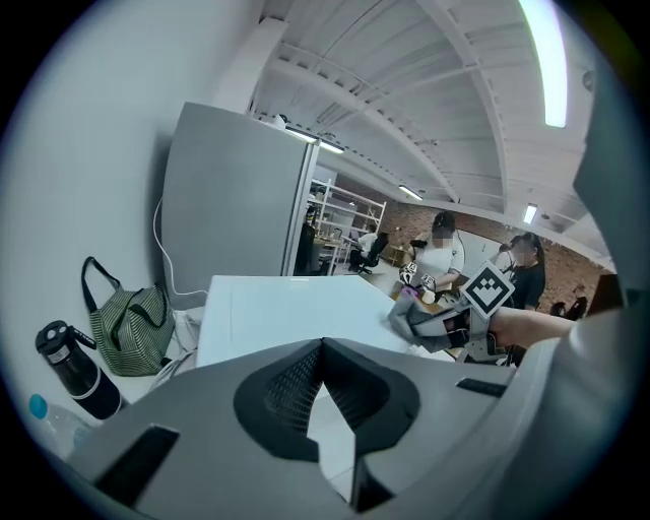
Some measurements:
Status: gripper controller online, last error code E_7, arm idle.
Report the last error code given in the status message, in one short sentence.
The last error code is E_7.
How far from the camera would you say the spot @ (411, 324) is?
about 265 millimetres
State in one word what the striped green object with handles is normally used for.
Carrying
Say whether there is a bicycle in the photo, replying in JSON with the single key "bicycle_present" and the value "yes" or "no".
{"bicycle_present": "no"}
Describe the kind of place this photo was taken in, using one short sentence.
It was taken in an indoor workspace with a white ceiling and a brick wall.
How far would I have to move to get from the spot @ (411, 324) to the point at (185, 248) in a straight line?
about 685 millimetres
